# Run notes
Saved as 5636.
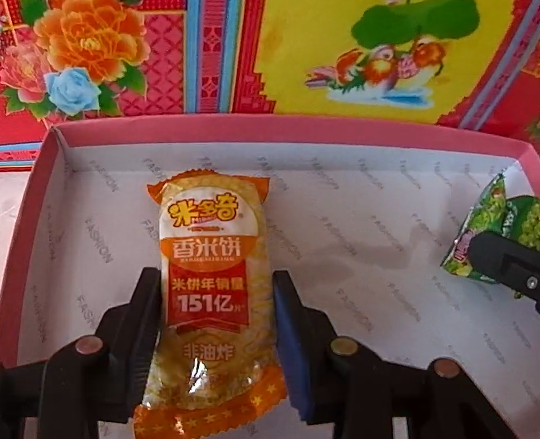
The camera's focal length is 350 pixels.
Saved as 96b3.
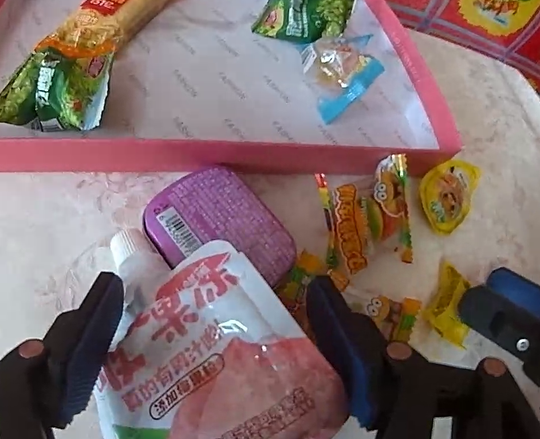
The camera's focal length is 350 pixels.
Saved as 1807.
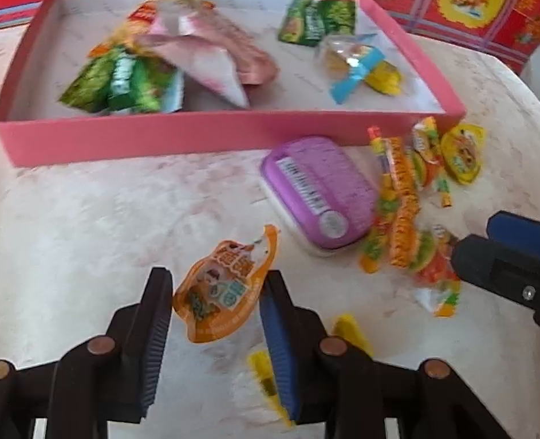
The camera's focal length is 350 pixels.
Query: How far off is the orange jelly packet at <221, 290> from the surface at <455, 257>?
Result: About 9.4 centimeters apart.
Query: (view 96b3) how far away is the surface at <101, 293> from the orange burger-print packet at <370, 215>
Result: About 11.2 centimeters.
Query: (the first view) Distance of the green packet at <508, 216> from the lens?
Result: I'd estimate 14.5 centimeters.
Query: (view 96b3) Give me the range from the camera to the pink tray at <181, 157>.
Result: It's about 14.3 centimeters away.
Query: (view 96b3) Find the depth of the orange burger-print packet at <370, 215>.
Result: I'd estimate 15.1 centimeters.
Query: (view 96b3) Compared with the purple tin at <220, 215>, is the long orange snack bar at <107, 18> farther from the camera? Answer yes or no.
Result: yes
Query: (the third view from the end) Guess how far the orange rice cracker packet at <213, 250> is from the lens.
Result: The camera is 11.4 centimeters from the orange rice cracker packet at <213, 250>.
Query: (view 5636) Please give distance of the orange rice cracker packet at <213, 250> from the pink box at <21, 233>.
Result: Roughly 7.1 centimeters.
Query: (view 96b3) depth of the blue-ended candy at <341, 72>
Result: About 17.4 centimeters from the camera.
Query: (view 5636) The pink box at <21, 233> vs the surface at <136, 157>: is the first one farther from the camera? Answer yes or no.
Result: no
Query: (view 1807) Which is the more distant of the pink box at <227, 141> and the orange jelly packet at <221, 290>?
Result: I think the pink box.
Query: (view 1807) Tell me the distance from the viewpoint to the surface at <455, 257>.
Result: About 12.9 centimeters.
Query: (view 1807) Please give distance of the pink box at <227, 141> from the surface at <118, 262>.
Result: About 7.9 centimeters.
